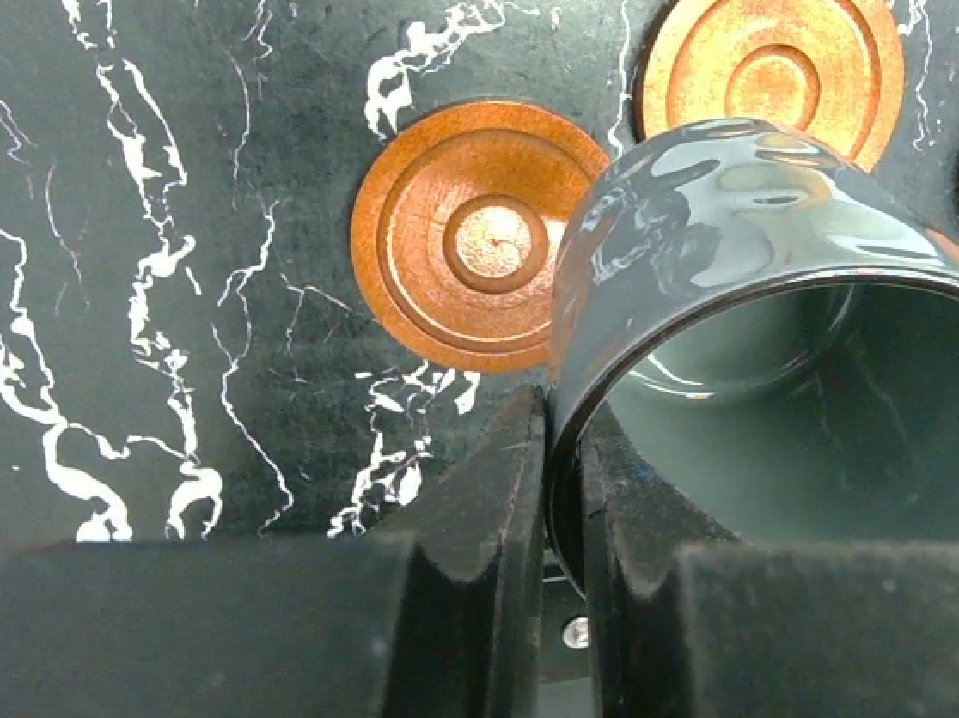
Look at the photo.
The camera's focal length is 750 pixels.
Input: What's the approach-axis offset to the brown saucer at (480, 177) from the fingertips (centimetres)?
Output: 13.6 cm
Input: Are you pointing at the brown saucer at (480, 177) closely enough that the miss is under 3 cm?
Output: no
